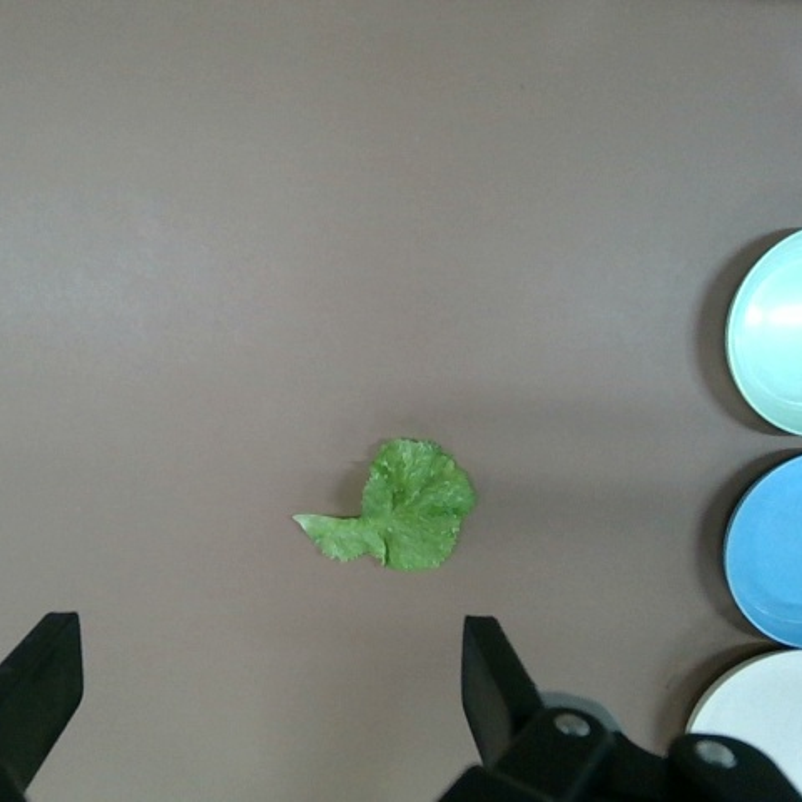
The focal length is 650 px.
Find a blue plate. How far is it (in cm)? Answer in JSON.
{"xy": [784, 533], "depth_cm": 63.0}
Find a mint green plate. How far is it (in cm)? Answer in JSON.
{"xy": [784, 321], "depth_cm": 60.4}
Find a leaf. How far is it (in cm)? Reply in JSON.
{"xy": [416, 493], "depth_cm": 61.8}
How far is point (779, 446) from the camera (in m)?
0.63
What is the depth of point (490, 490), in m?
0.63
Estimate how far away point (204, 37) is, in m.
0.58
